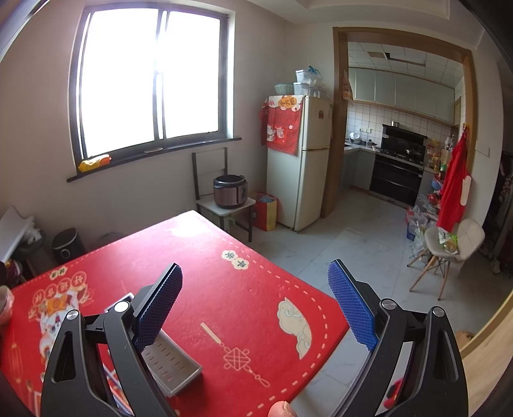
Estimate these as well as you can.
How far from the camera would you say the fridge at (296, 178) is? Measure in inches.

~71 in

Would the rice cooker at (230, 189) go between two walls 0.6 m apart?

Yep

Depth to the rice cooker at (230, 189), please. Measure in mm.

~1478 mm

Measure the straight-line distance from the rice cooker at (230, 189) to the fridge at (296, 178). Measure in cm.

~68 cm

